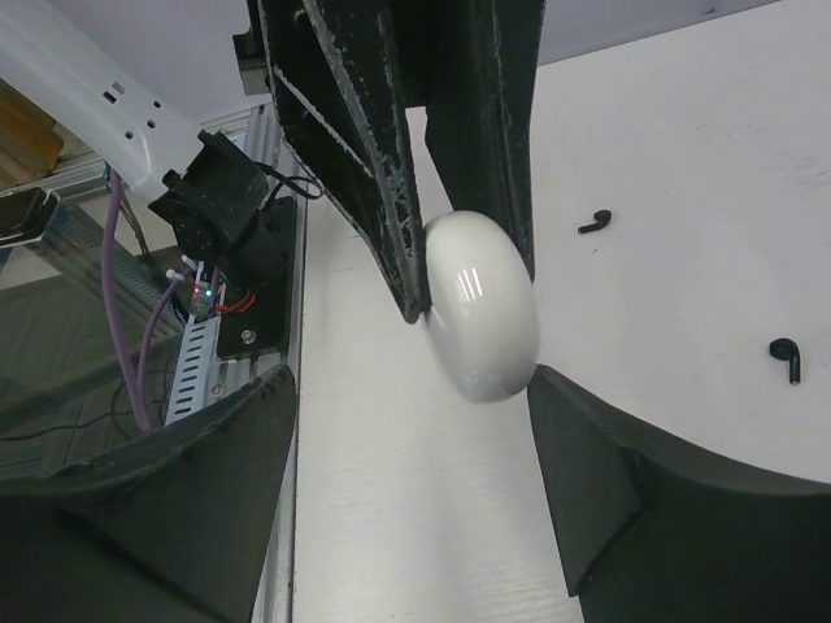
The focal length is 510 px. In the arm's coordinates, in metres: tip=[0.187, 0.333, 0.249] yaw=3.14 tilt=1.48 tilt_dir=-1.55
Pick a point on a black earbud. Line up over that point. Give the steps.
Black earbud: at (783, 349)
Spot straight below the gripper: (495, 533)
Offset right in the image ≈ 0.212 m
Offset up in the image ≈ 0.108 m
Image right, in the arm's axes = (cos(yaw), sin(yaw)) = (cos(3.14), sin(3.14)) = (-1.000, 0.002)
Image up, in the arm's axes = (-sin(yaw), cos(yaw)) = (-0.002, -1.000)
Move = offset right · image right + offset up · image up = 0.212 · (-1.000, 0.002) + 0.108 · (-0.002, -1.000) = (-0.212, -0.108) m
New position = tip + move = (0.187, 0.333) + (-0.212, -0.108) = (-0.025, 0.225) m
Length of the move = √((-0.212)² + (-0.108)²) = 0.238 m
Already lined up (within 0.02 m)? 0.238 ≥ 0.02, so no
